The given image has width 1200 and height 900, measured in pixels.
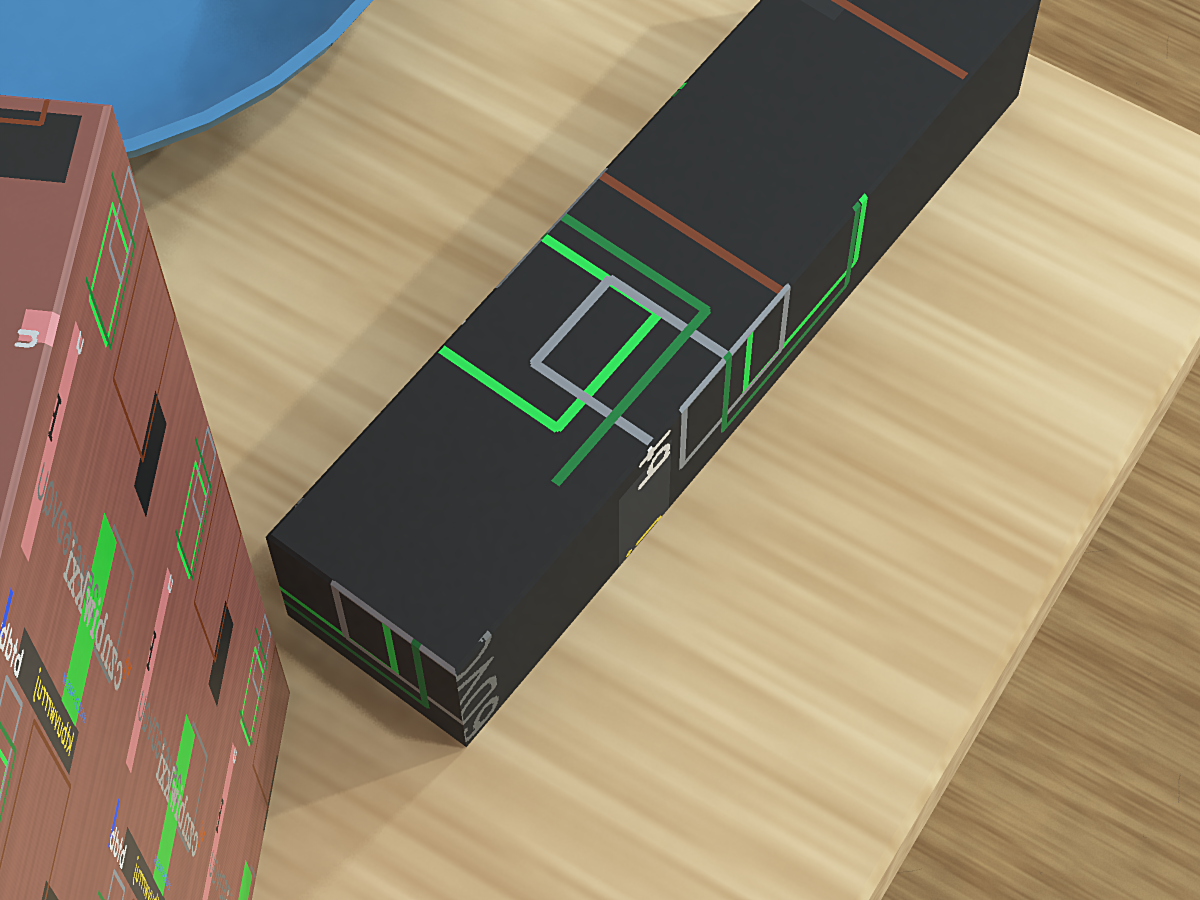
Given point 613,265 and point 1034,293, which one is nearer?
point 613,265

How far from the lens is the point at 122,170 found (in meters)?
0.332

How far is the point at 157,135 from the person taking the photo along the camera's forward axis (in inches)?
20.04

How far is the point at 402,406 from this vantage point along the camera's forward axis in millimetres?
486

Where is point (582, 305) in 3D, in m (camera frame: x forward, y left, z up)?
(0.496, 0.003, 0.028)

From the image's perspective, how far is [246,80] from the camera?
0.544 metres

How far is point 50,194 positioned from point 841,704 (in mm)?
230

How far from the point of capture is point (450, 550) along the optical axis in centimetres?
47.2

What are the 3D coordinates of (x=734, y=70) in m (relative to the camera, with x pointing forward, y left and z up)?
(0.522, -0.028, 0.078)

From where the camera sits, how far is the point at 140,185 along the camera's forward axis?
55.5 cm

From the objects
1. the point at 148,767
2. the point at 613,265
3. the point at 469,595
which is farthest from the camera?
the point at 613,265

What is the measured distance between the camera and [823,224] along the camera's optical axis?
1.655ft

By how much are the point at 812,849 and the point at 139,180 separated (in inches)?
8.16

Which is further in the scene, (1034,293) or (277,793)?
(1034,293)

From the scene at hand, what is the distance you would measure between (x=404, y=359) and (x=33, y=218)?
221 millimetres

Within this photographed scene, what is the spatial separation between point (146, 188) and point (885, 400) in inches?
6.55

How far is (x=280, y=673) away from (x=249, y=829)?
3.2 cm

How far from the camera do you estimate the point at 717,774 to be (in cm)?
49.1

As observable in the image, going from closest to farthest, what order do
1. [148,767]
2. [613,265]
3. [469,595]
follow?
[148,767]
[469,595]
[613,265]

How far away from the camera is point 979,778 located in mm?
1468

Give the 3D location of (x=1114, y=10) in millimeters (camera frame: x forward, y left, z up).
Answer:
(1720, -347, 296)

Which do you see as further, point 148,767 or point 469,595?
point 469,595

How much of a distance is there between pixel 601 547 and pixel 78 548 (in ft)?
0.581
